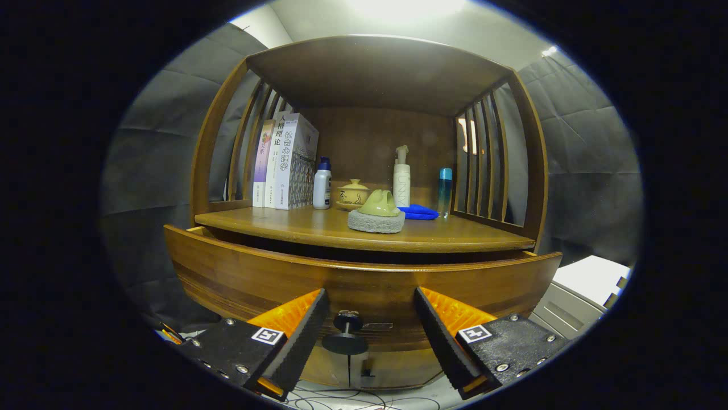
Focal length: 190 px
[request] Which is the far one, the blue cloth at (x=420, y=212) or the white pump bottle at (x=401, y=179)?
[reply] white pump bottle
[request] How far off is the lidded ceramic pot at (x=353, y=193) from whoever took this picture (cm)?
[reply] 42.0
[request] Depth of the small white bottle at (x=322, y=185) minus depth of the point at (x=501, y=176) (cm)?
[reply] 13.0
[request] farther from camera: the slim blue bottle at (x=444, y=191) or the point at (x=232, y=184)?
[reply] slim blue bottle at (x=444, y=191)
[request] So how much further back is the point at (x=233, y=189) than the point at (x=402, y=328), then (cm)?
[reply] 15.8
